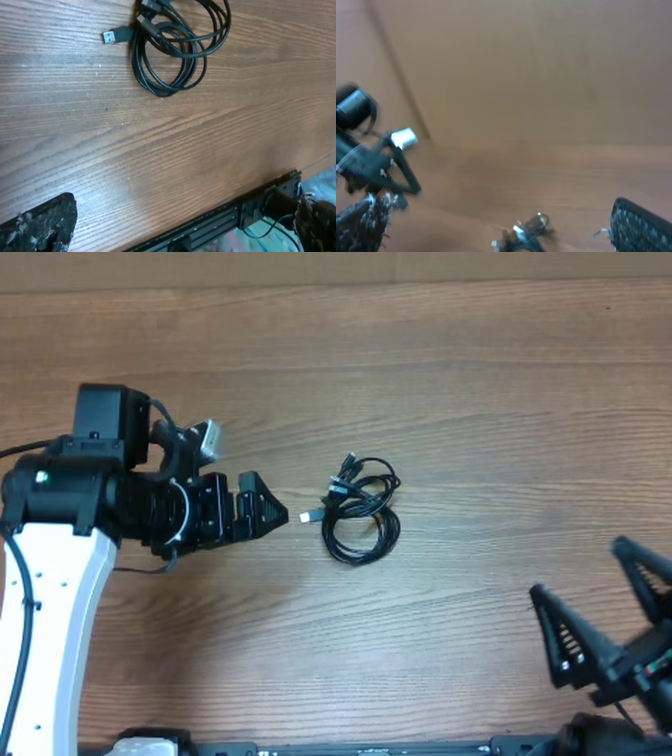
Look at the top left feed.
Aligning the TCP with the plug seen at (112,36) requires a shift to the left.
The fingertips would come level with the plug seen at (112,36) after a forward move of 22 cm.
